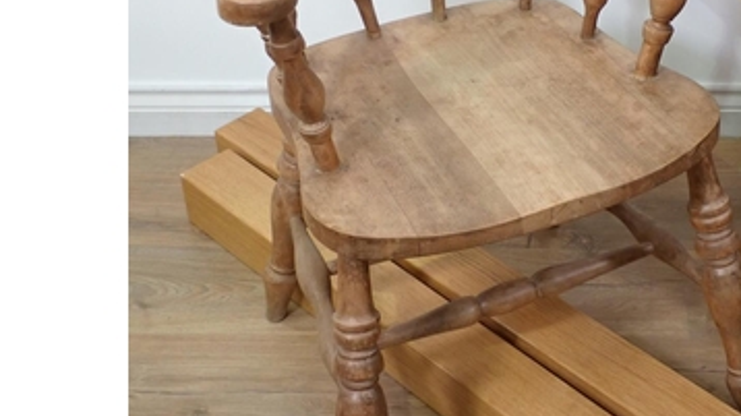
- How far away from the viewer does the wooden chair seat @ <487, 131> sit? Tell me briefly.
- Relative to the camera, the wooden chair seat @ <487, 131> sits at a depth of 181.4cm.
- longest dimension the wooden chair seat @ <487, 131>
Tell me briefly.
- Physically, the wooden chair seat @ <487, 131> is about 43.1cm in length.
